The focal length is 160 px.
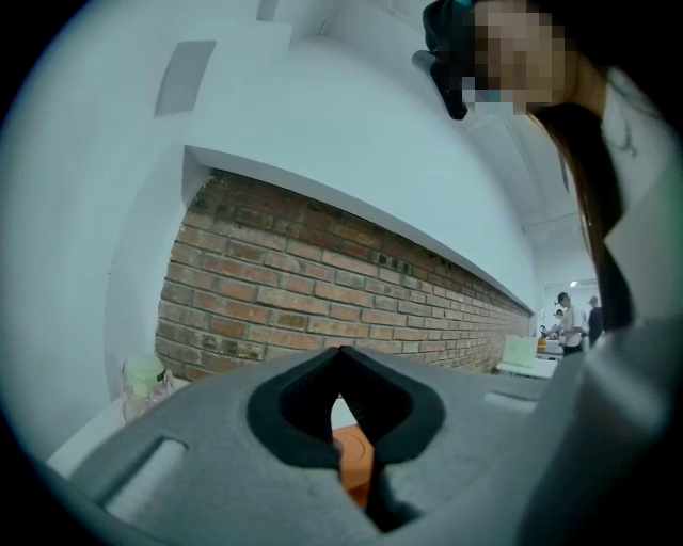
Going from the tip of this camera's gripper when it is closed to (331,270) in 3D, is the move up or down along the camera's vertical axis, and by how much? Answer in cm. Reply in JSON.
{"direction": "up", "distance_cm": 5.7}

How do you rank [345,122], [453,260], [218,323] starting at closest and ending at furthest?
[218,323] < [345,122] < [453,260]

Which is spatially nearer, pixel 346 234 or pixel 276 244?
pixel 276 244

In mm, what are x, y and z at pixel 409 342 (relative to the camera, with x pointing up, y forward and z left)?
(-333, 679, -312)

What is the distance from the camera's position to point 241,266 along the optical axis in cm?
44.7

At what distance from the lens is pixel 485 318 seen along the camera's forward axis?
1.069 meters

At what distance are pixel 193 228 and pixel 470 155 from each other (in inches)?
83.31

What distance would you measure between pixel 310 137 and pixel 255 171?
8.04 inches

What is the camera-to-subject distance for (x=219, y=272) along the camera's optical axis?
41.7 cm

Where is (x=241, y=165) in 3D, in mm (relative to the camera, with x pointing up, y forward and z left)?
(303, 370, 287)

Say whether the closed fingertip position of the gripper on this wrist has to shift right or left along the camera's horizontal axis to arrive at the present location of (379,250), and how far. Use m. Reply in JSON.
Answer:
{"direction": "right", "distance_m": 0.149}

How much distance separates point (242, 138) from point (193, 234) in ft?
1.057

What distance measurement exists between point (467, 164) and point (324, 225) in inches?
55.36

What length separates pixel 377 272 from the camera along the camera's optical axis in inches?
25.36

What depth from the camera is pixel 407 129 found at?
0.666m

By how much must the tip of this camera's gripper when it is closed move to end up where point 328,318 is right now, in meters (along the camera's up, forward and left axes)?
(-0.109, 0.430, 0.055)

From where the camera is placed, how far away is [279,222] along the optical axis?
507mm

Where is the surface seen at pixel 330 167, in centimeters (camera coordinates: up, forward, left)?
(31.4, 43.9, 3.5)

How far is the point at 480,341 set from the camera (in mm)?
1017

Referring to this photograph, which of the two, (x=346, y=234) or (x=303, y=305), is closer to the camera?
(x=303, y=305)

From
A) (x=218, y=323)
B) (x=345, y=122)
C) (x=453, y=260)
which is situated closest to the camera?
(x=218, y=323)

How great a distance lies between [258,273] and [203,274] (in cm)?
17.3

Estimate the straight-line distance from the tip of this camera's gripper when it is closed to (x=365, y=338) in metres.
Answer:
0.529

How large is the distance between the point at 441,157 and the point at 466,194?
0.299m

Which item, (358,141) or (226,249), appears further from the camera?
(358,141)

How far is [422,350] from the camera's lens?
70.9 cm

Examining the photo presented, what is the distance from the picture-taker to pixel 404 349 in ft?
2.180
